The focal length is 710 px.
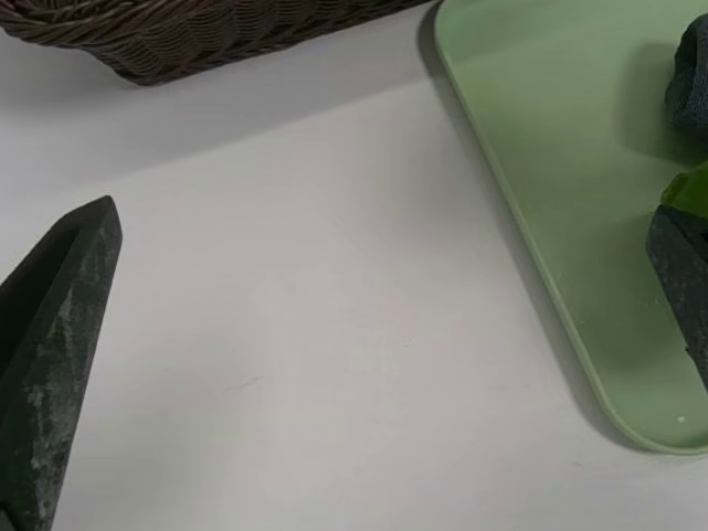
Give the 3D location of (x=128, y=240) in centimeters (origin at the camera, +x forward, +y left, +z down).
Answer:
(36.3, 11.6, -1.3)

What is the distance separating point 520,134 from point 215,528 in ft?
0.804

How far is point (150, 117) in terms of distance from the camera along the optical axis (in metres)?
0.389

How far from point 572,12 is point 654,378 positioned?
208 mm

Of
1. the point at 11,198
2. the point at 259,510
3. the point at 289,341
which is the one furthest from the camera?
the point at 11,198

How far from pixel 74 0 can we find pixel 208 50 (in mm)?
78

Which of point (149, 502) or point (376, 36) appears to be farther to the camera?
point (376, 36)

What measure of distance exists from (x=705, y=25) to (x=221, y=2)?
9.15 inches

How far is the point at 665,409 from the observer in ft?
1.064

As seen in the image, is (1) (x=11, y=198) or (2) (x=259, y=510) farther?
(1) (x=11, y=198)

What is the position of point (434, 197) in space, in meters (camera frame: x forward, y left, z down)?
(0.367, -0.041, -0.035)

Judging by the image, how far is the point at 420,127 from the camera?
382mm

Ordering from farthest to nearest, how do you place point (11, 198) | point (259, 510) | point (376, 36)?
point (376, 36)
point (11, 198)
point (259, 510)

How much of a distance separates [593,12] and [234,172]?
8.70 inches

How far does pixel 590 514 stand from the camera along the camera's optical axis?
312mm

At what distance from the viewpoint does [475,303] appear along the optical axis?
34.6 centimetres

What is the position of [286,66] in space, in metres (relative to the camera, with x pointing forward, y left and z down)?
(0.398, 0.038, -0.112)

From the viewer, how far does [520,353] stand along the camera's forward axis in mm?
337

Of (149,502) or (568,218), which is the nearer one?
(149,502)

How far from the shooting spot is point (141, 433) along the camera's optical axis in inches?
12.95

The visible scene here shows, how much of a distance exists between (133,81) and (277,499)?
236mm

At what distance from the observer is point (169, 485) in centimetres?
32.1

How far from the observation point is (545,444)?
1.058 feet
